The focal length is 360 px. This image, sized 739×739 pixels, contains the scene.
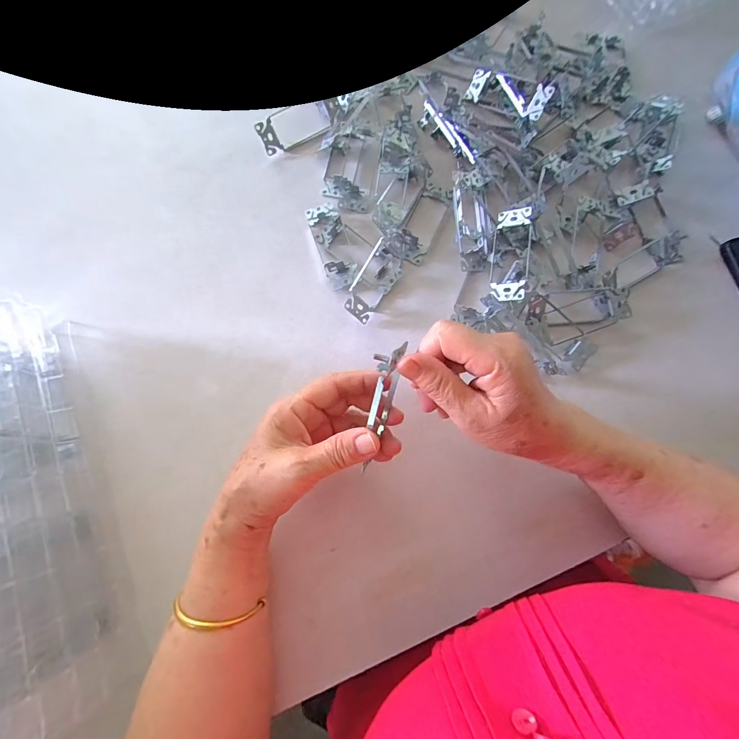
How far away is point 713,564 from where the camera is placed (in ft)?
0.934

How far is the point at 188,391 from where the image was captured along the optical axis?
35.8 cm

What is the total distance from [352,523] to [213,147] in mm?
453

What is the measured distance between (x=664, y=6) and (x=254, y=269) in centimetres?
67.2

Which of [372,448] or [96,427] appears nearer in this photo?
[372,448]

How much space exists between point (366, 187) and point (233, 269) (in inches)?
7.05

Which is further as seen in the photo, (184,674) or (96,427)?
(96,427)

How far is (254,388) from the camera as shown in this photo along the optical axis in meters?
0.360

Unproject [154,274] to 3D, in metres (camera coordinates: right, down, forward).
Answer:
(-0.238, -0.105, 0.397)

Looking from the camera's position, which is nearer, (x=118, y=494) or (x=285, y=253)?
(x=118, y=494)

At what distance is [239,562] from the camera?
266 mm

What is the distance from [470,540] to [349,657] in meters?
0.148

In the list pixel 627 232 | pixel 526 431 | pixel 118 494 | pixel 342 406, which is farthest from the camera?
pixel 627 232

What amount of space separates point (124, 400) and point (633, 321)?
1.740ft

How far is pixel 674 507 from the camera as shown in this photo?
0.268m

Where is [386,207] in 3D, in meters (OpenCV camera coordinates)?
(0.019, -0.181, 0.401)

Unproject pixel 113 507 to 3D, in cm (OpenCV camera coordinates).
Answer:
(-23.6, 12.7, 32.9)

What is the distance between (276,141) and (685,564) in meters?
0.582

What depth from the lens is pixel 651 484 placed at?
26.8 cm

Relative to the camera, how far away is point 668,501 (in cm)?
26.9

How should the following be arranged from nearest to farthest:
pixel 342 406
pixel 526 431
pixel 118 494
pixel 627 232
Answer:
pixel 526 431 < pixel 342 406 < pixel 118 494 < pixel 627 232

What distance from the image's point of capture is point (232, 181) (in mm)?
421

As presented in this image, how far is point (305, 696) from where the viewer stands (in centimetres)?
29.9
